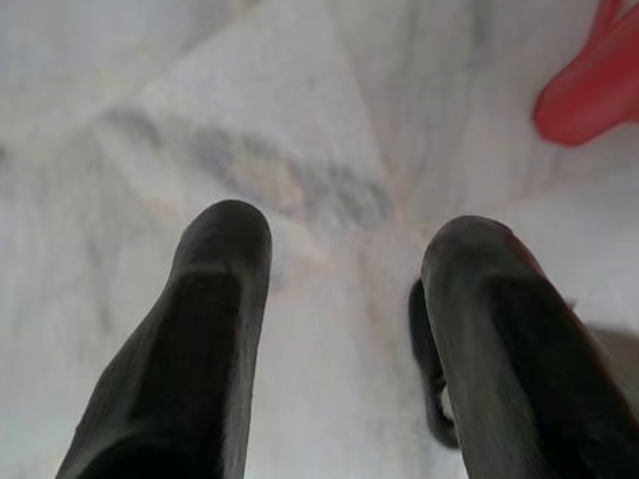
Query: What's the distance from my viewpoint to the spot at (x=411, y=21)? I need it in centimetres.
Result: Approx. 68.9 centimetres.
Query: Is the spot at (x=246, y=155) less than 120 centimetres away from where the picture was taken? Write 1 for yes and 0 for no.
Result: 1
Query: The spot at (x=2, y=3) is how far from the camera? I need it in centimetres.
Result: Approx. 78.0 centimetres.
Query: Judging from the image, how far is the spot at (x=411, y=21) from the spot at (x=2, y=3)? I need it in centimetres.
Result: Approx. 59.3 centimetres.
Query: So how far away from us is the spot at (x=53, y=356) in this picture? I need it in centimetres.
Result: Approx. 70.6 centimetres.
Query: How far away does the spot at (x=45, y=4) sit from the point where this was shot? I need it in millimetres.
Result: Approx. 763 millimetres.
